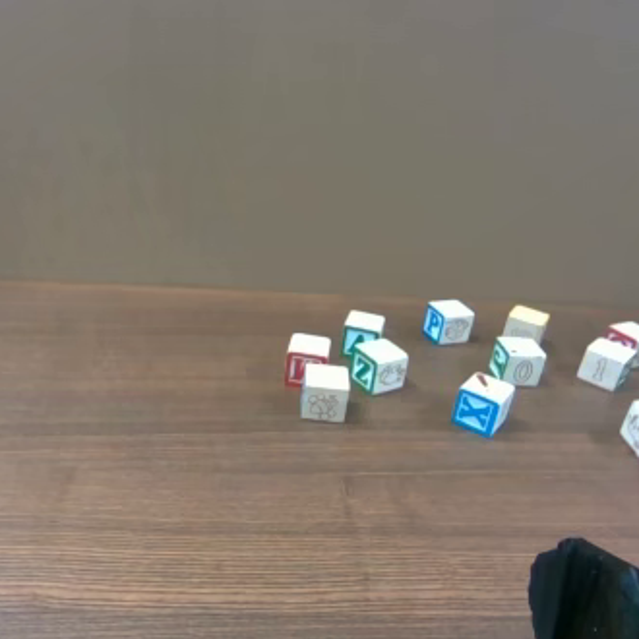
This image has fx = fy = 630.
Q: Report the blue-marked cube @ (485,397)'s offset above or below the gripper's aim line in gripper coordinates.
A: 14.5 cm down
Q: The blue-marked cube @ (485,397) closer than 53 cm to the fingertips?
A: yes
